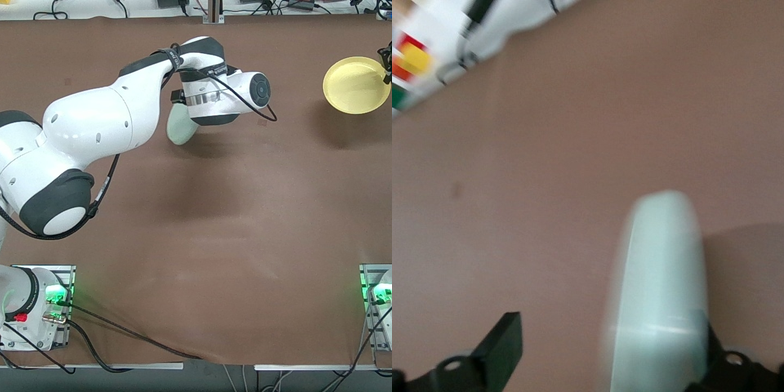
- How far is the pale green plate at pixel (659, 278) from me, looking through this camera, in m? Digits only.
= 0.259
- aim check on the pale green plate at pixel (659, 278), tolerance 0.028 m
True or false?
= False.
